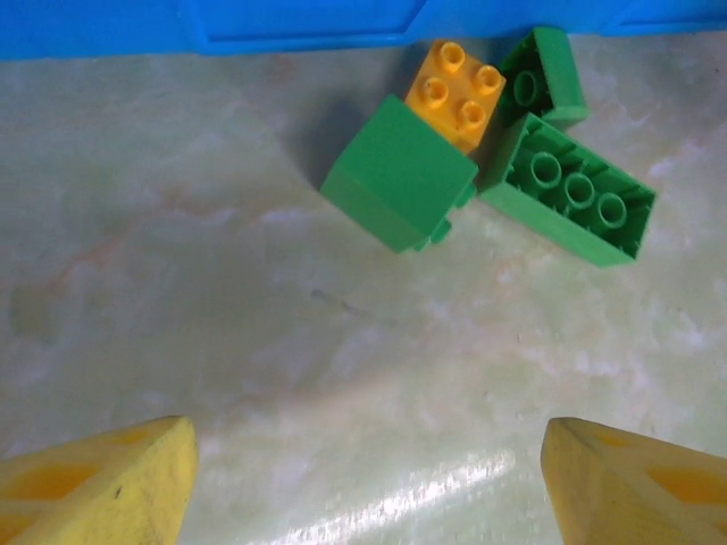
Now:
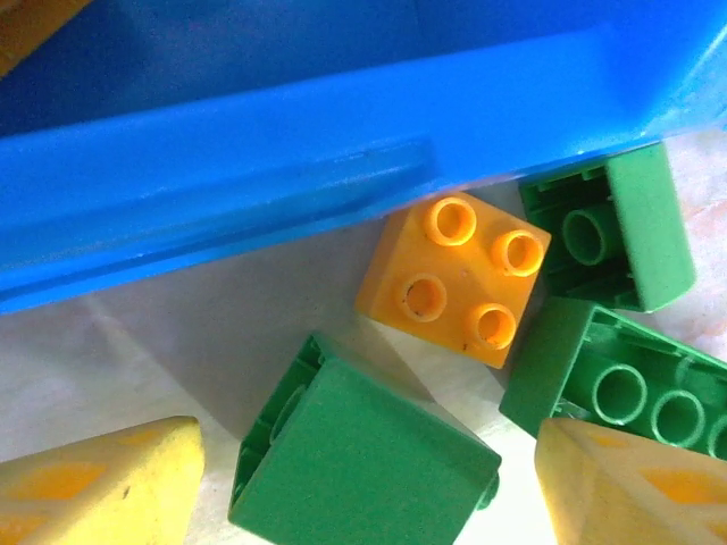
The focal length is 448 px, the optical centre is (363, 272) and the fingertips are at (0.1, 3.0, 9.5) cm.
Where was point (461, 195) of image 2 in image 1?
[457, 44]
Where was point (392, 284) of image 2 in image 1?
[418, 82]
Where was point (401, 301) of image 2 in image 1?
[423, 91]
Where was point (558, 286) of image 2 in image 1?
[510, 120]
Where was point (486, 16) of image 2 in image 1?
out of view
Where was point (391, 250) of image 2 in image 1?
[417, 69]
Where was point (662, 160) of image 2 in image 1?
[565, 35]
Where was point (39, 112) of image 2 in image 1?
out of view
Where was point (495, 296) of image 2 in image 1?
[476, 99]
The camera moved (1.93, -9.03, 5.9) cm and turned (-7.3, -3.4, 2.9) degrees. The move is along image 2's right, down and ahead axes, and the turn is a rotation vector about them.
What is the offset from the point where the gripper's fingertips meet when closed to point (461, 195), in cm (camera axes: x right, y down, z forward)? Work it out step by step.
In image 1: (457, 44)
Lens distortion: small
Corrected for the turn = (457, 44) rotated by (7.3, 3.4, -2.9) degrees = (480, -43)
Shift in y = -43 - 195 = -238 px
Pixels from centre = -43 - 272 = -315 px
Depth = (focal length * move down - pixels from centre * move ahead) / shift = (448 * (-9.03) - (-315) * 5.9) / (-238) = (-4045.44 - (-1858.5)) / (-238) = -2186.94 / (-238) = 9.2 cm
Right of the camera = (x - centre x) * depth / focal length = (461 - 363) * 9.2 / 448 = 2.0 cm
Down from the camera = (y - centre y) * depth / focal length = (195 - 272) * 9.2 / 448 = -1.6 cm
Offset = (right, down, depth) - fingertips = (2.0, -1.6, 9.2) - (0.1, 3.0, 9.5) = (1.9, -4.6, -0.3) cm
Between the fingers? no
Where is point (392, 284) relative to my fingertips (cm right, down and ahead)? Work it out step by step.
In image 1: (418, 82)
Lens distortion: small
Corrected for the turn = (418, 82) rotated by (7.3, 3.4, -2.9) degrees = (438, 5)
Shift in y = 5 - 284 = -279 px
Pixels from centre = 5 - 272 = -267 px
Depth = (focal length * move down - pixels from centre * move ahead) / shift = (448 * (-9.03) - (-267) * 5.9) / (-279) = (-4045.44 - (-1575.3)) / (-279) = -2470.14 / (-279) = 8.9 cm
Right of the camera = (x - centre x) * depth / focal length = (392 - 363) * 8.9 / 448 = 0.6 cm
Down from the camera = (y - centre y) * depth / focal length = (284 - 272) * 8.9 / 448 = 0.2 cm
Offset = (right, down, depth) - fingertips = (0.6, 0.2, 8.9) - (0.1, 3.0, 9.5) = (0.5, -2.8, -0.6) cm
Between the fingers? no
